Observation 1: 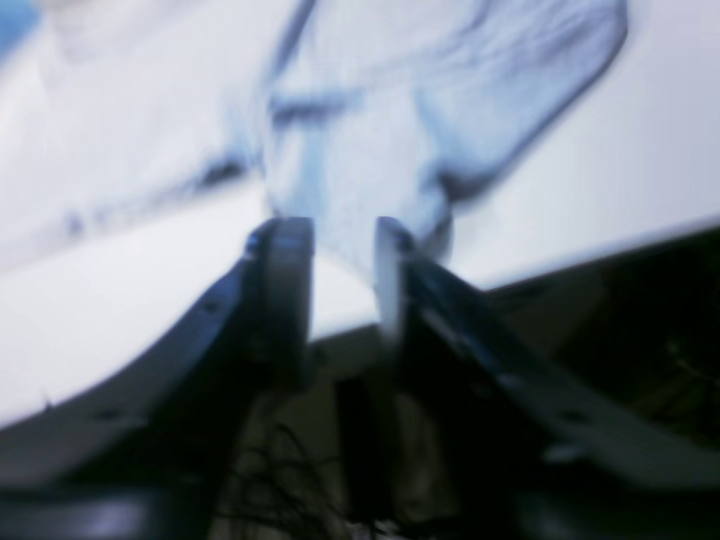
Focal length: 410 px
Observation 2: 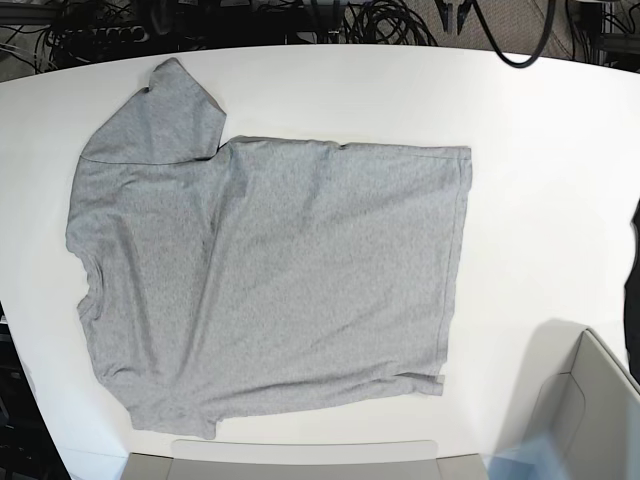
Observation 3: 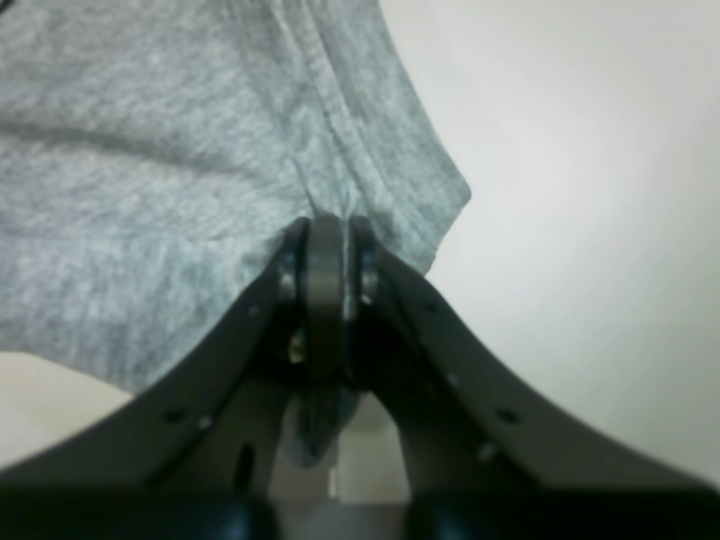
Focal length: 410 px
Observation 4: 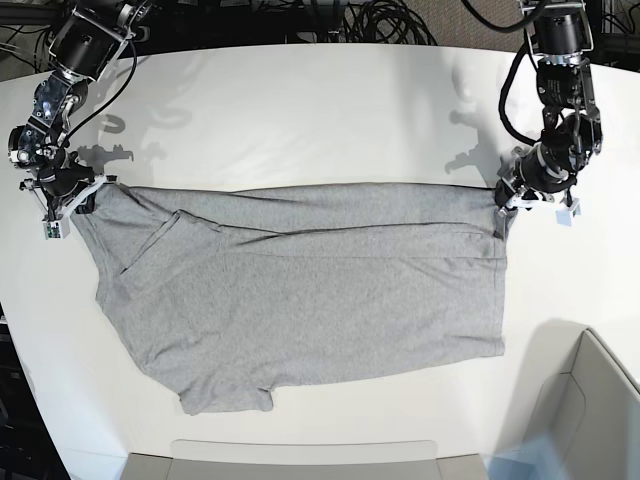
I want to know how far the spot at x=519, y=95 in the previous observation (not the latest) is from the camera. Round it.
I'd say 14 centimeters.
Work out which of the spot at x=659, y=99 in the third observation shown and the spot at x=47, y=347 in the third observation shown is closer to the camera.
The spot at x=47, y=347 in the third observation shown is in front.
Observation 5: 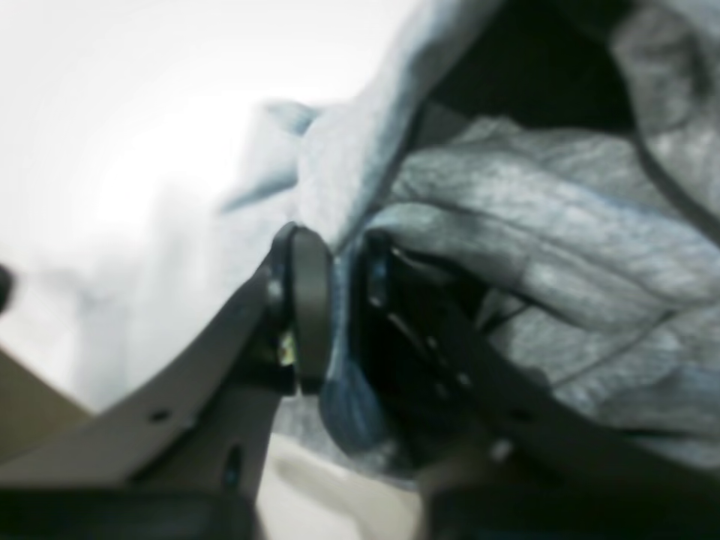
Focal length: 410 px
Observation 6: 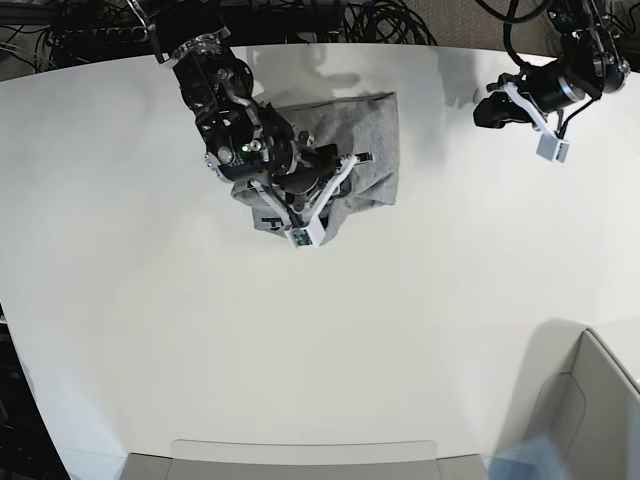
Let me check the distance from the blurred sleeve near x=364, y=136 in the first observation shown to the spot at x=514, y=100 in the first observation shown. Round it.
Roughly 10 centimeters in a straight line.
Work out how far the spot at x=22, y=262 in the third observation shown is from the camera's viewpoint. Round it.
It's about 12 centimeters away.
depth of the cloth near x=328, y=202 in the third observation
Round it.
Estimated at 12 centimeters.
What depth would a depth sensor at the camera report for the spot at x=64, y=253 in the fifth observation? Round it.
About 28 centimeters.
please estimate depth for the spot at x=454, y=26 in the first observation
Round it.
The camera is 32 centimeters from the spot at x=454, y=26 in the first observation.
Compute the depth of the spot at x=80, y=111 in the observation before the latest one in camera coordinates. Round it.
Somewhere near 25 centimeters.
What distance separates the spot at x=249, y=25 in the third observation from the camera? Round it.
Maybe 12 centimeters.
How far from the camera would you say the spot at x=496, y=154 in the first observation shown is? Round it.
Somewhere near 24 centimeters.
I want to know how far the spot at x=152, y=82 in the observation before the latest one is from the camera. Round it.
Depth: 23 centimeters.
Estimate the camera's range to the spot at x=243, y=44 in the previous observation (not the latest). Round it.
Approximately 20 centimeters.
